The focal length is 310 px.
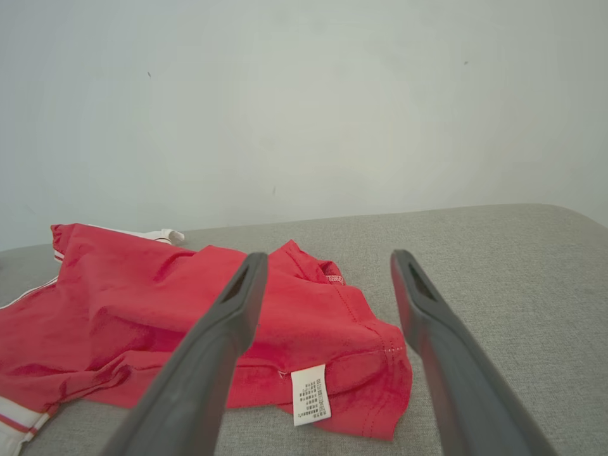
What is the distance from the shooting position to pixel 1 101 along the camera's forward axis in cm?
66.3

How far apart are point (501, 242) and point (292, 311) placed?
27.3cm

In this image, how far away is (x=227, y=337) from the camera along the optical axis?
0.080m

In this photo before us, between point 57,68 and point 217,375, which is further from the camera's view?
point 57,68

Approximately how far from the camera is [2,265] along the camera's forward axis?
1.658 ft

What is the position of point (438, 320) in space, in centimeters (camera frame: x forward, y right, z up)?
(7.6, 3.4, -2.4)

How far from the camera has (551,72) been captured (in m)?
0.514

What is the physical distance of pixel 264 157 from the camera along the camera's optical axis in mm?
647

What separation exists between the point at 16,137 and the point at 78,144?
5.51 inches

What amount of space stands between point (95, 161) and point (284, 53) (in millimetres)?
458

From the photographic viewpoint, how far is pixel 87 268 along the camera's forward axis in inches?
13.63

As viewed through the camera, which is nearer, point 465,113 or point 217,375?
point 217,375

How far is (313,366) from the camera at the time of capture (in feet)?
0.680

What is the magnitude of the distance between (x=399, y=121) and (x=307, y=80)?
190 millimetres

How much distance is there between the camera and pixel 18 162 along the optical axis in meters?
0.718

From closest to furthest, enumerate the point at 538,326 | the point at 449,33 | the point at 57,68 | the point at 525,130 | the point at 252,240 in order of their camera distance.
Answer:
the point at 538,326 → the point at 252,240 → the point at 449,33 → the point at 525,130 → the point at 57,68

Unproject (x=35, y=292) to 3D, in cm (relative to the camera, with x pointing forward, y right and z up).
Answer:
(37.3, -30.2, -7.3)
